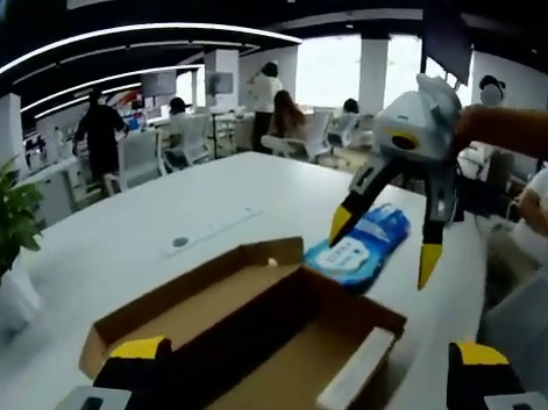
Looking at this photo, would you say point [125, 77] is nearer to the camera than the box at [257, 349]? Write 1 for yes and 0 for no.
0
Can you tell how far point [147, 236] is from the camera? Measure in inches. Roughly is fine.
23 in.
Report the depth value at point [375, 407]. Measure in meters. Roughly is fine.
0.20 m.
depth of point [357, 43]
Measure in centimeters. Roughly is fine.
387 cm.
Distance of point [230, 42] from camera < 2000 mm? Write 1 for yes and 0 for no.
0
